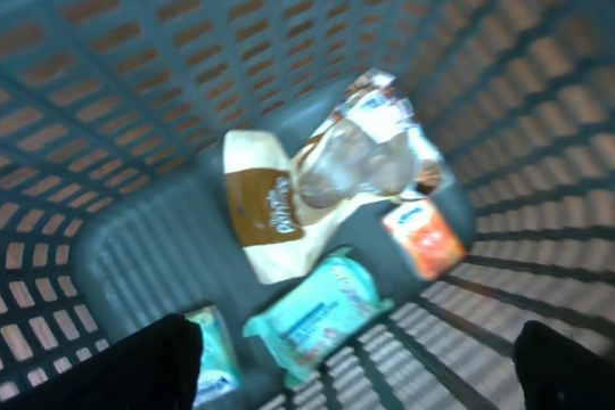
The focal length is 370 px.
<question>With 10 inches more along my pointing direction, would I still be short of the basket at (104, 114)?</question>
<answer>No.</answer>
<question>With 10 inches more along my pointing direction, would I still be short of the teal packet at (318, 313)?</question>
<answer>No.</answer>
<question>does the tool need to go right to center on the basket at (104, 114)</question>
<answer>No.</answer>
<question>Left/right offset of the teal packet at (318, 313) with respect to the end effector, in inches? Reply in plain English.</question>
<answer>About 1.3 inches to the left, I think.</answer>
